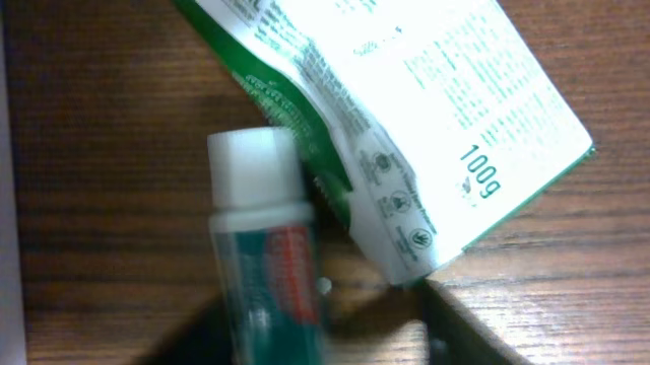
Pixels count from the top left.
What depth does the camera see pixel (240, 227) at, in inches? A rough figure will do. 3
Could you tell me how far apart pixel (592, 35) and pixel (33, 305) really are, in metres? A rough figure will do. 0.19
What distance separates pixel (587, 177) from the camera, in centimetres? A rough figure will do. 10
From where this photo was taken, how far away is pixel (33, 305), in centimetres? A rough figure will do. 10
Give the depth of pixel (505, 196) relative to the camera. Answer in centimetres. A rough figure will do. 10
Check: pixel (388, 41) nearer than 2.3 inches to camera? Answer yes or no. No.
